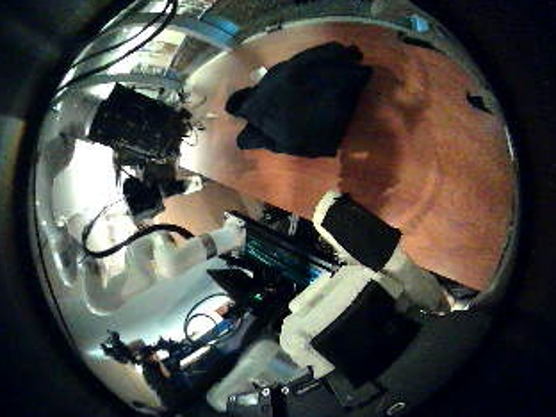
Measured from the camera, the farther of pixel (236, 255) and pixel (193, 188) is pixel (236, 255).
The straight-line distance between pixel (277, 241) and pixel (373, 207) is thirty-one centimetres.
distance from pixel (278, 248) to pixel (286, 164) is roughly twenty-eight centimetres
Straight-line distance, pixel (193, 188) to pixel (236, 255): forty-three centimetres.
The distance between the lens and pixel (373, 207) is twenty-three centimetres.
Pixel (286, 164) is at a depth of thirty-two centimetres.
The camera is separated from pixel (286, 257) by forty-four centimetres.
